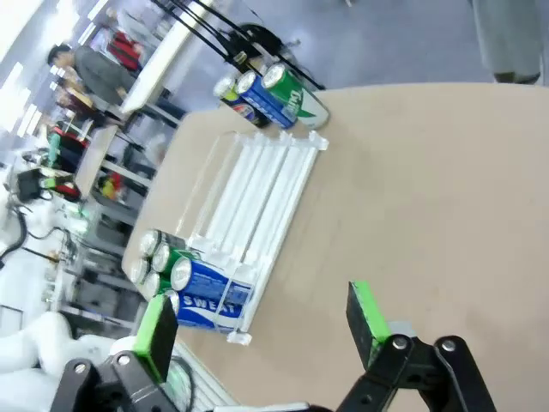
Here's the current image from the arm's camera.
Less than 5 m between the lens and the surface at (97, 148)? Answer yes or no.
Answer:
yes
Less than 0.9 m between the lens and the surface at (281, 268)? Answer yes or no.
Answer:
yes
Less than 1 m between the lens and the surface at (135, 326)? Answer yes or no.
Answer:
no
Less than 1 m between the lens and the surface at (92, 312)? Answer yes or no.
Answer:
no
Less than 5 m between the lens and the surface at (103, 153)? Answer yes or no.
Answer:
yes
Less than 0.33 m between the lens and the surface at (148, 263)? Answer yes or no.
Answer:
no
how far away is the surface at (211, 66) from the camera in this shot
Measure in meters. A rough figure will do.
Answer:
3.5
